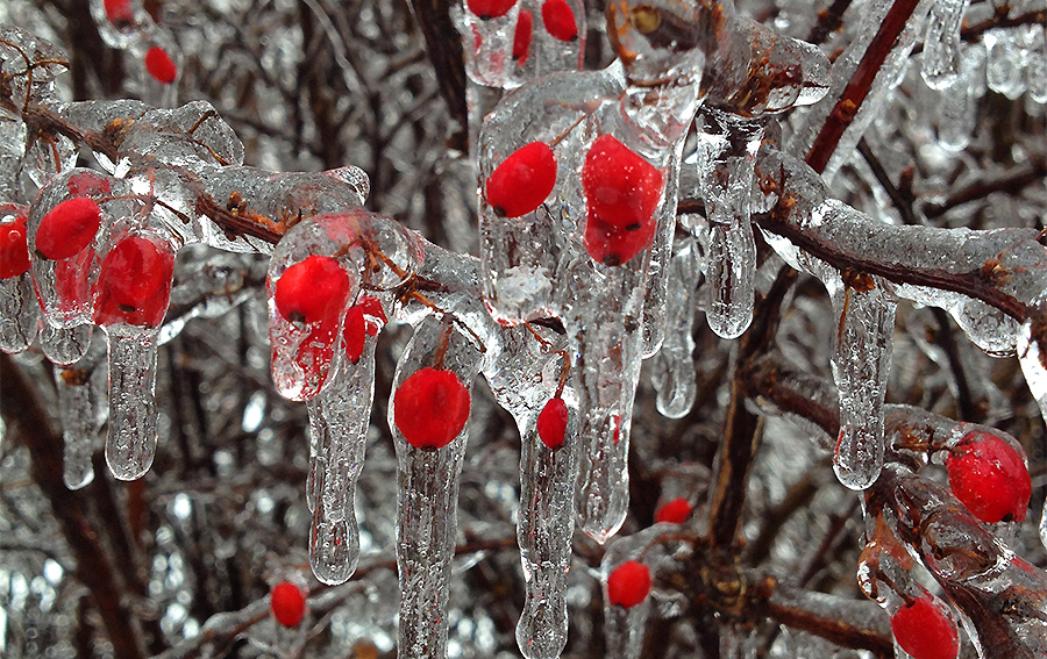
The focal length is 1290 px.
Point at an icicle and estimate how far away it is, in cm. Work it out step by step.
Pixel: (861, 377)
Endpoints: (859, 488), (863, 277)
Size in pixels = sqrt((863 - 859)**2 + (488 - 277)**2) = 211 px
Physical size ~ 2.8 cm
Distance = focal length * physical size / size in pixels = 1290 * 2.8 / 211 = 17.1 cm
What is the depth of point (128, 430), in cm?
16.8
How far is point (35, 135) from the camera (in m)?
0.182
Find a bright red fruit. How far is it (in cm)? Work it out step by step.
Pixel: (619, 201)
Endpoints: (617, 140), (619, 264)
Size in pixels = sqrt((619 - 617)**2 + (264 - 140)**2) = 124 px
Physical size ~ 1.2 cm
Distance = focal length * physical size / size in pixels = 1290 * 1.2 / 124 = 12.5 cm
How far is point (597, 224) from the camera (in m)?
0.129
